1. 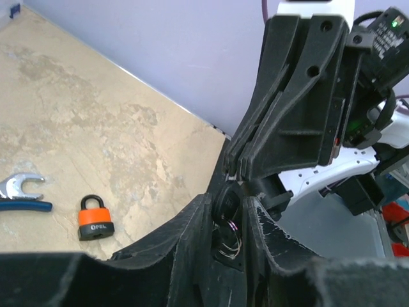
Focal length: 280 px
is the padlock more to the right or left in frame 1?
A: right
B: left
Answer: B
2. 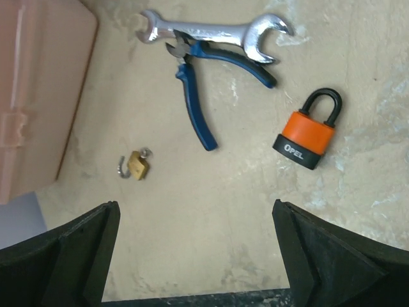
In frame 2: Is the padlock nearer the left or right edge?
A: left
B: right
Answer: B
